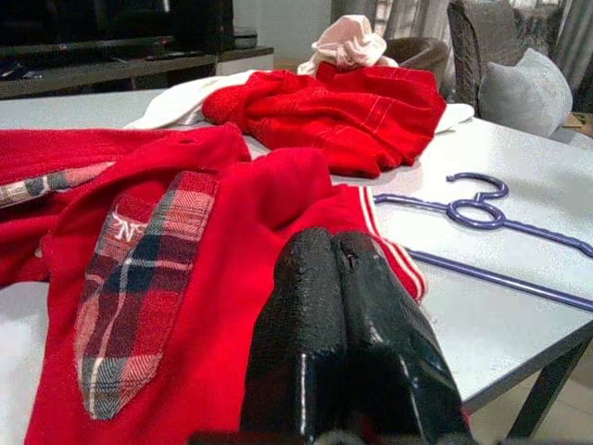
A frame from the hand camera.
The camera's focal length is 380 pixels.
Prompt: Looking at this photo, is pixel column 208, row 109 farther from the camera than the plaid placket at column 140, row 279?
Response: yep

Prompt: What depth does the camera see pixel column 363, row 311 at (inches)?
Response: around 2.4 inches

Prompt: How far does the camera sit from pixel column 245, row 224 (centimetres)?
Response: around 18.6 centimetres

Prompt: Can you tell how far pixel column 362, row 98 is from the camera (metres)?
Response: around 0.407 metres

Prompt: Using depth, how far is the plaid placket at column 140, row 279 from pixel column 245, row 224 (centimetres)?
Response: around 5.7 centimetres

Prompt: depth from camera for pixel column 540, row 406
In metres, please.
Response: around 0.539 metres

